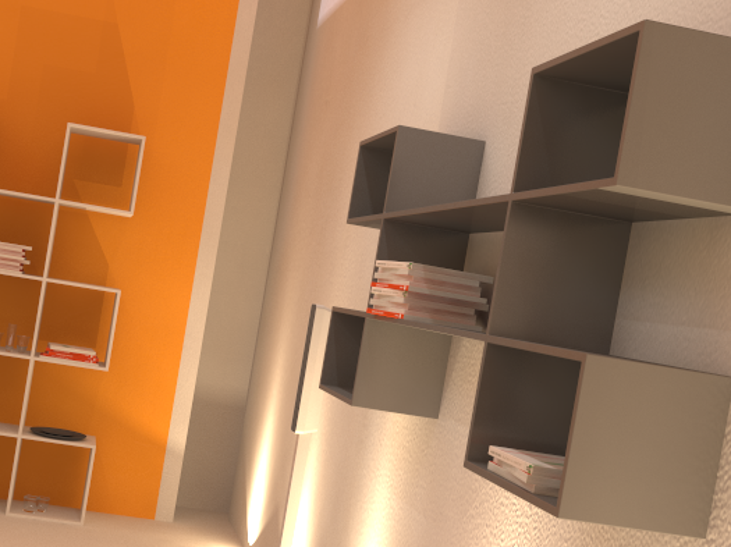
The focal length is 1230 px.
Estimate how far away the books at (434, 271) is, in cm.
321.5
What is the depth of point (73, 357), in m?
6.325
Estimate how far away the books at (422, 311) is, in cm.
322.7
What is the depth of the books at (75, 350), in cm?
631.9
